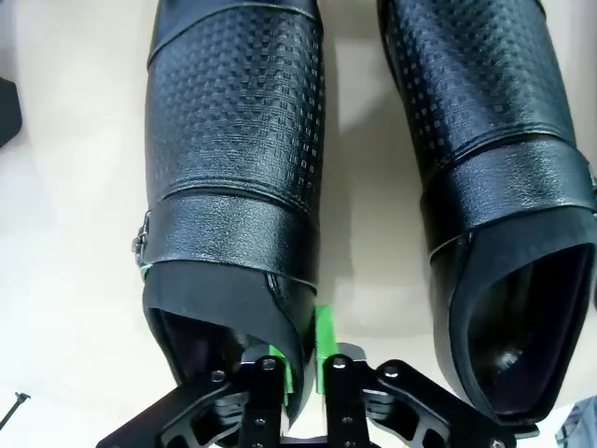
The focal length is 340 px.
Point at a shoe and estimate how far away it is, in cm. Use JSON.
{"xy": [229, 238], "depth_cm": 10.3}
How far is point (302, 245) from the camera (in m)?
0.115
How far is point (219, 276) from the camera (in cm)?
10.1
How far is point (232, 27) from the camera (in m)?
0.116
